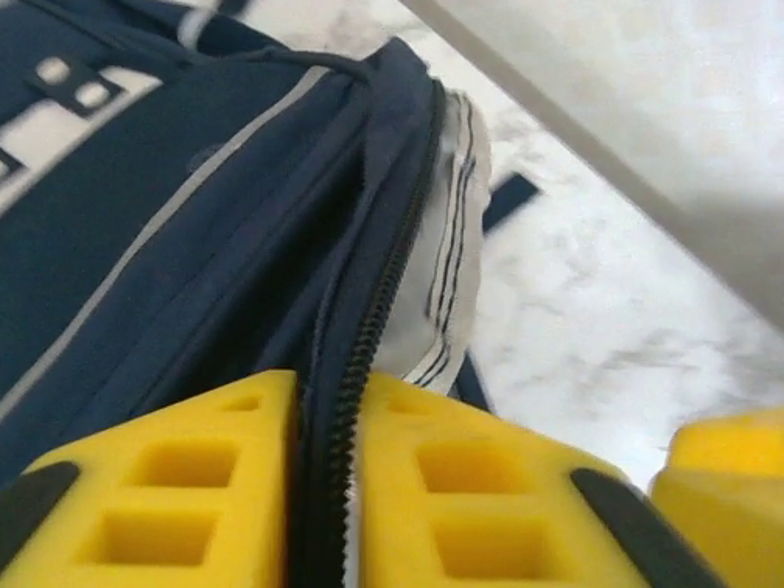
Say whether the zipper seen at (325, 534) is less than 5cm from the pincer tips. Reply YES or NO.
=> YES.
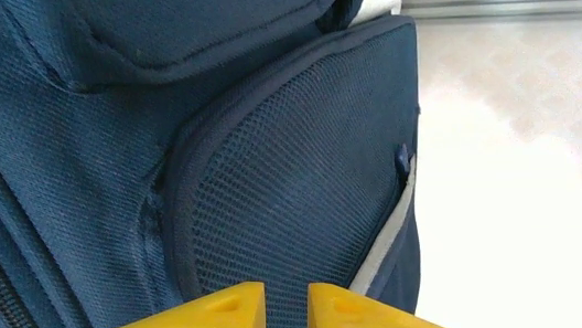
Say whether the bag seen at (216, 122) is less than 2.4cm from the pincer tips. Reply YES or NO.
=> NO.
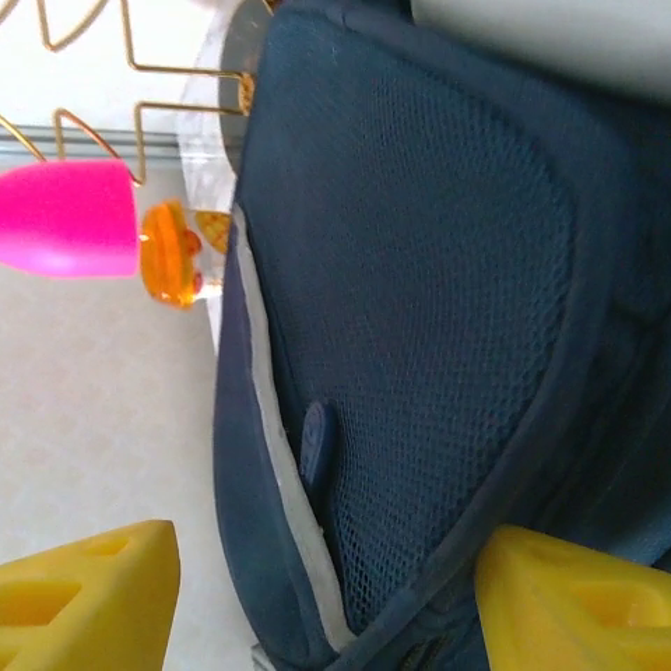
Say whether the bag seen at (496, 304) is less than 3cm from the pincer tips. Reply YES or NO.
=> NO.
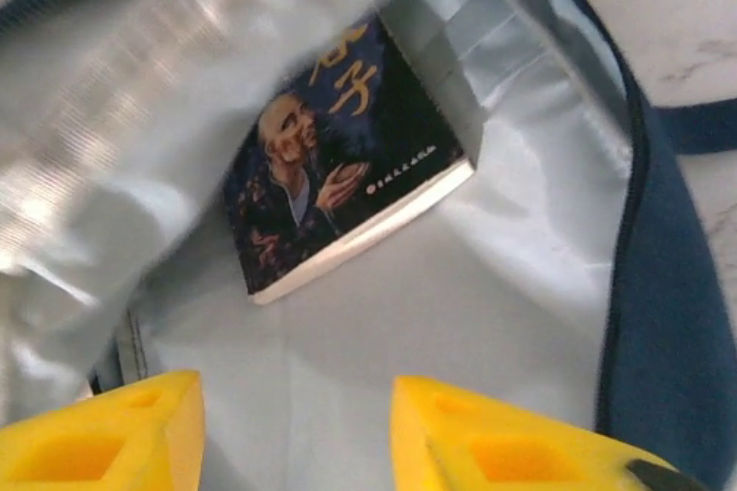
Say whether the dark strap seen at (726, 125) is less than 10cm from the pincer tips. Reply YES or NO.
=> NO.
